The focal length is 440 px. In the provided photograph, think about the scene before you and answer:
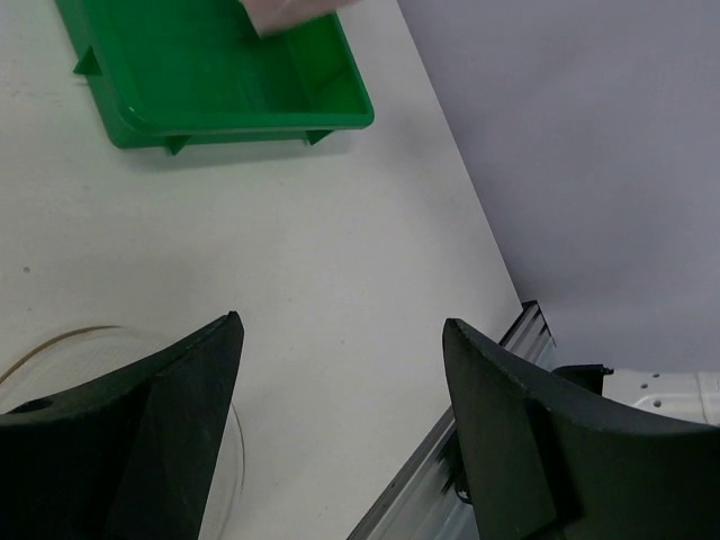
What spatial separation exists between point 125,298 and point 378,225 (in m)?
0.284

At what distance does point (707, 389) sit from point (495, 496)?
412mm

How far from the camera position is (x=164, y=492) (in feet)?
0.308

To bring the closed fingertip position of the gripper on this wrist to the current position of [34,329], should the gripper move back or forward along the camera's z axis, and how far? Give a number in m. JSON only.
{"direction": "forward", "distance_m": 0.093}

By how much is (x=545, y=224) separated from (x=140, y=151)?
60.0 cm

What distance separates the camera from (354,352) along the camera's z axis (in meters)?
0.419

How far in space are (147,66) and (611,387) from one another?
0.509 metres

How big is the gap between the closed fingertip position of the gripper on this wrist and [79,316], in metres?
0.195

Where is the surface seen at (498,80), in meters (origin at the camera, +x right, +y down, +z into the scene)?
(0.216, -0.296, 0.672)

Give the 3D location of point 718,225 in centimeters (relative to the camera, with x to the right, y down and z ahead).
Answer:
(47.5, -6.3, 57.5)

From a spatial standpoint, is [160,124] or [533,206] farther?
[533,206]

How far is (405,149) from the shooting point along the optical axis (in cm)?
58.0

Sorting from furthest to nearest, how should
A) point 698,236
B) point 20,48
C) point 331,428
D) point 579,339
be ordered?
point 579,339, point 698,236, point 331,428, point 20,48

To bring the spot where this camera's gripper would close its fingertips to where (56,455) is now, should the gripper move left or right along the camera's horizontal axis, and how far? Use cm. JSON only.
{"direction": "left", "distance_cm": 3.6}

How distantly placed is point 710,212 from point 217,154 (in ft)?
2.032

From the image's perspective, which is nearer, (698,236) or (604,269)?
(698,236)

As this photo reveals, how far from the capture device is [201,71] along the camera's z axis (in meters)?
0.369

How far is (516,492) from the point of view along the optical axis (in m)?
0.083

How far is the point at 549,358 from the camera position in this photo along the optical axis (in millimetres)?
747

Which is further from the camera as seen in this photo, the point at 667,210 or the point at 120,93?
the point at 667,210

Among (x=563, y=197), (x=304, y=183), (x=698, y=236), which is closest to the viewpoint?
(x=304, y=183)

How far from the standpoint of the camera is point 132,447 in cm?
8.0

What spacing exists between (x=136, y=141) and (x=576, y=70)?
0.585m

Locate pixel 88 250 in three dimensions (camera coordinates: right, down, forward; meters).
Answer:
(-0.169, -0.014, 0.273)

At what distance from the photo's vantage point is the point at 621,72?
1.903ft

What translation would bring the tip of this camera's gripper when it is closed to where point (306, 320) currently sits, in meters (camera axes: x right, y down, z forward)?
(-0.039, 0.023, 0.236)

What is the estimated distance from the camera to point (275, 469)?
0.327 meters
